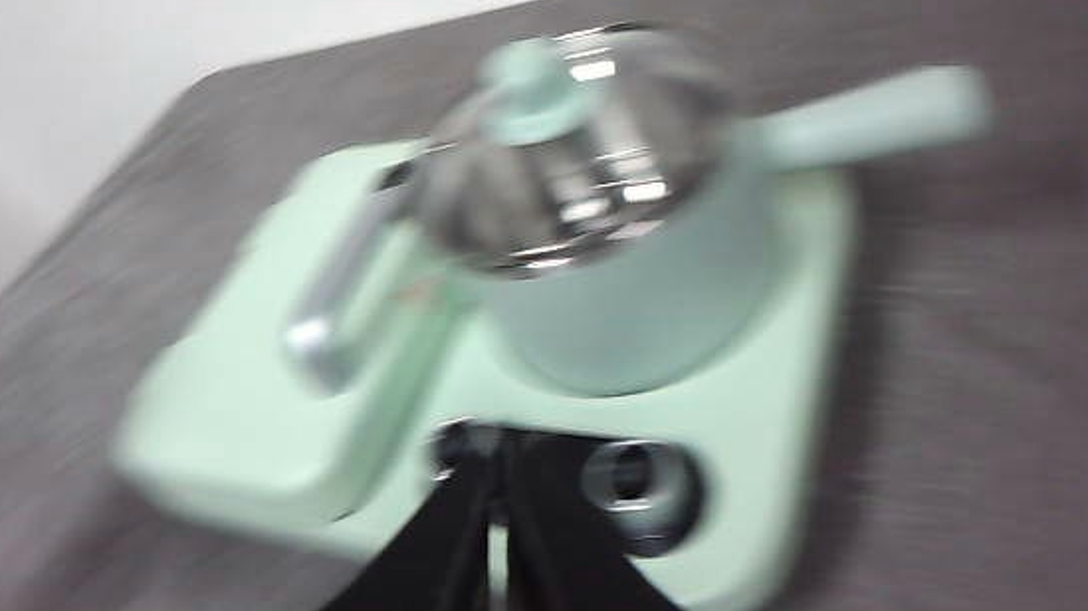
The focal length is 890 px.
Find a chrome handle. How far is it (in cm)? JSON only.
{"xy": [312, 346], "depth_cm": 41.4}
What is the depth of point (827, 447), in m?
0.39
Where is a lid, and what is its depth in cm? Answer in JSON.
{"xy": [589, 129], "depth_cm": 37.9}
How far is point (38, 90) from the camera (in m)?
1.31
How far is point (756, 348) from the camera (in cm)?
37.8
